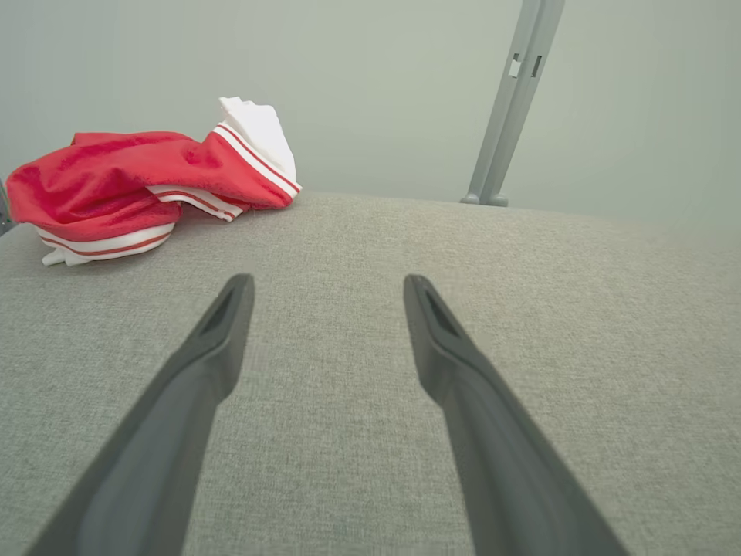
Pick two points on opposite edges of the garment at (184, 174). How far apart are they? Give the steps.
True span ~ 23.1 cm
Endpoints: (13, 216), (289, 149)
Span in the image = sqrt((289 - 13)**2 + (216 - 149)**2) = 284 px
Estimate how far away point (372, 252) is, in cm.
29.4
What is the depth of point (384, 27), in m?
0.56
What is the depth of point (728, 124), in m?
0.64
